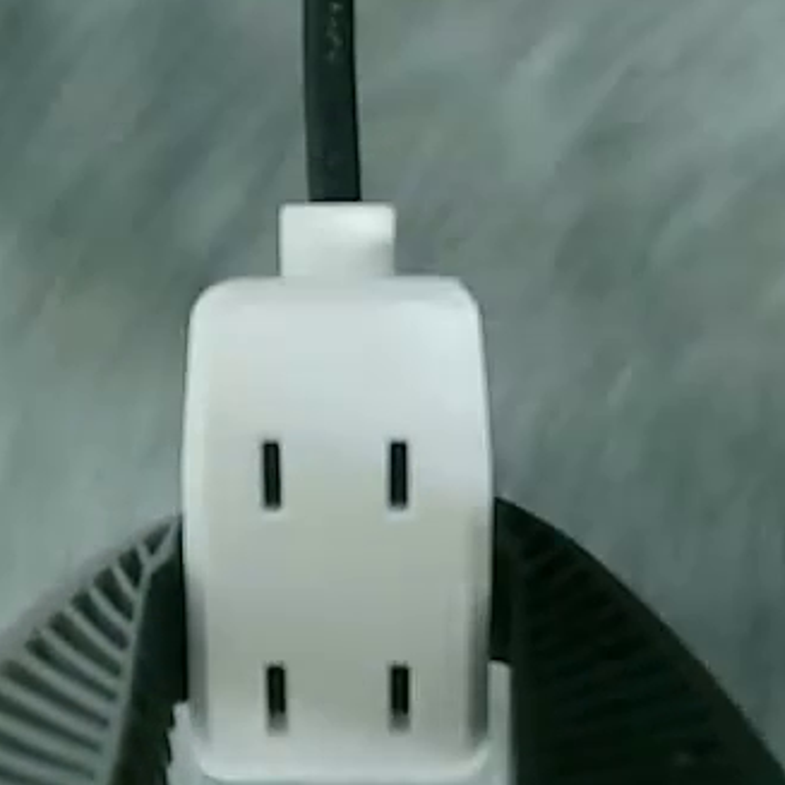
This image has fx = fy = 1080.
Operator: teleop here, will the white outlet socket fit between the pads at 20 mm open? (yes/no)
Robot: No.
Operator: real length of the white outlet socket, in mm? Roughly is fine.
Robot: 59 mm.
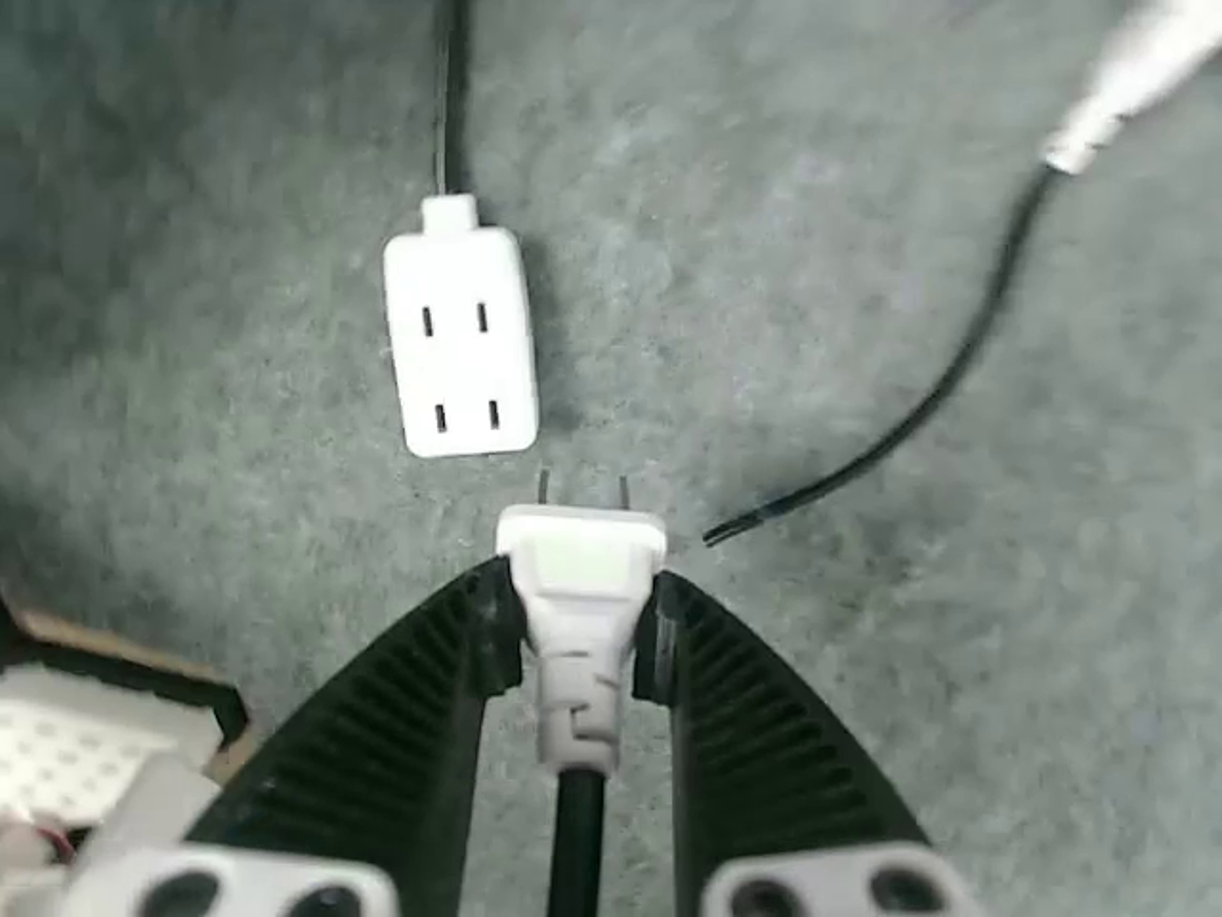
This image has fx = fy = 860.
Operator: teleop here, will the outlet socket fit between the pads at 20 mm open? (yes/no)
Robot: No.
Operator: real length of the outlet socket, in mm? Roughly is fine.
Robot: 57 mm.
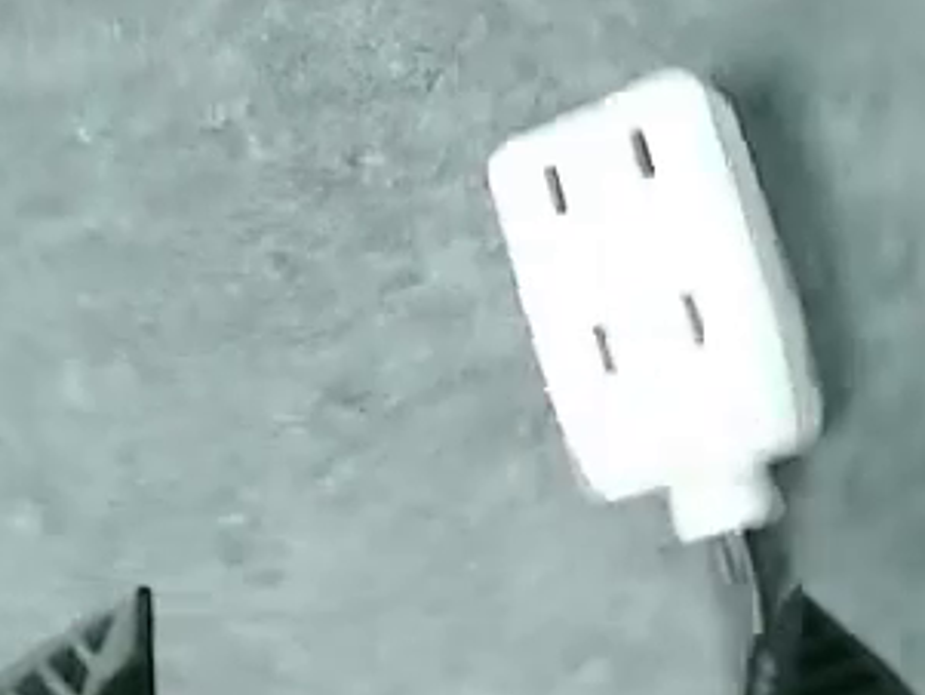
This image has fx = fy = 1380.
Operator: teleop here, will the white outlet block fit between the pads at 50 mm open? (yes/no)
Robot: Yes.
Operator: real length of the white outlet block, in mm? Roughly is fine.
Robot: 59 mm.
